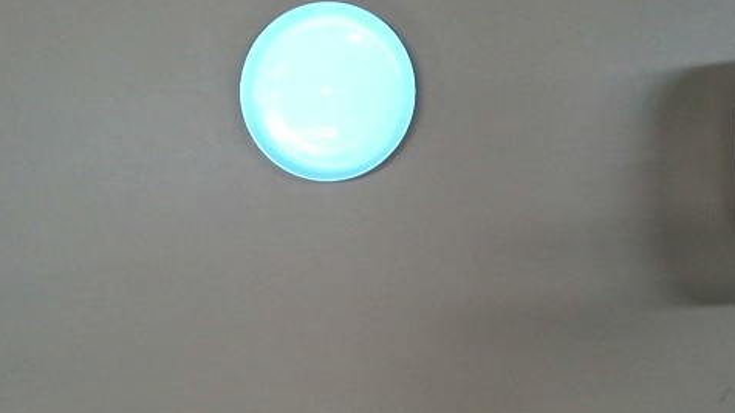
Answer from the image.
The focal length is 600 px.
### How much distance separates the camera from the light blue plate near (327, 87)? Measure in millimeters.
639

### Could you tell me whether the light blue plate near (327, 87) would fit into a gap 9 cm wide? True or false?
false

